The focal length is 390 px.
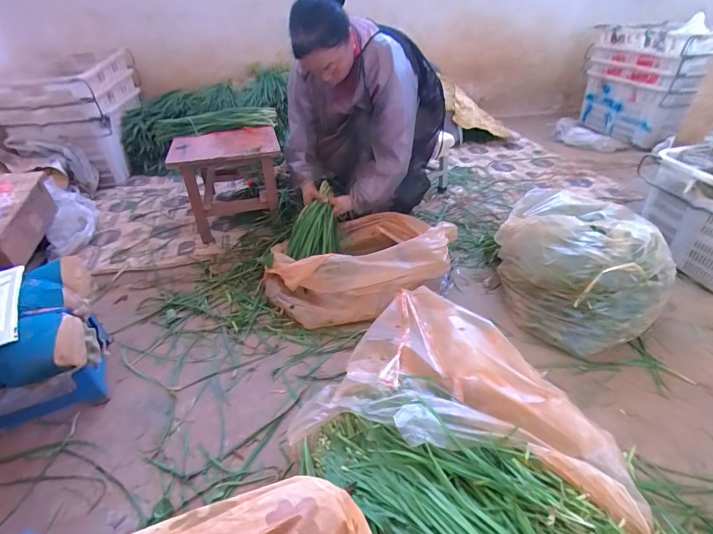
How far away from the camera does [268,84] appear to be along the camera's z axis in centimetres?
178.6

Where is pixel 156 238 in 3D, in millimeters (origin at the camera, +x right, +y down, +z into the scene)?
(-736, -105, 1423)

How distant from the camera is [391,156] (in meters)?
1.190

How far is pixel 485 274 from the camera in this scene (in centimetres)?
128.8

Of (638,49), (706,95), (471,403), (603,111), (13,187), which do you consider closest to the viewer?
(471,403)

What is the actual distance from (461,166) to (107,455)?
5.595ft

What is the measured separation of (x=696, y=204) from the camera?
1.144m

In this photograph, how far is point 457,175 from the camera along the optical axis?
5.822 feet

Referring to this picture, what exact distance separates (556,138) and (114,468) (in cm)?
232.1

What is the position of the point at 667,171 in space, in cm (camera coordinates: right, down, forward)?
(98.0, -30.0, 121.6)

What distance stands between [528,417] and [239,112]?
1313mm

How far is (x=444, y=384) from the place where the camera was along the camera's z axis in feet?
2.827

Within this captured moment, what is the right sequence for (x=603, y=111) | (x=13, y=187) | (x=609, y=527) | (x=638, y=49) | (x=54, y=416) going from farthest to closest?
(x=603, y=111)
(x=638, y=49)
(x=13, y=187)
(x=54, y=416)
(x=609, y=527)

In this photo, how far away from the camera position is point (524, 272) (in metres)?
1.092

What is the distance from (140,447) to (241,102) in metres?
1.535

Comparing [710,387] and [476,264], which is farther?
[476,264]

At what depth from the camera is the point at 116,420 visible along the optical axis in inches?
36.30

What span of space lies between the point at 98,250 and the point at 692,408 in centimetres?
178.8

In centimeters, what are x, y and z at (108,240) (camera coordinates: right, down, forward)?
(-91.9, -9.9, 143.1)

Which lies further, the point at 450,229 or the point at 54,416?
the point at 450,229

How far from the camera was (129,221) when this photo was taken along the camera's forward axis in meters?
1.505

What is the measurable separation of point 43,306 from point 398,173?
97.7 cm

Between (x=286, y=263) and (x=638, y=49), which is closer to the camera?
(x=286, y=263)
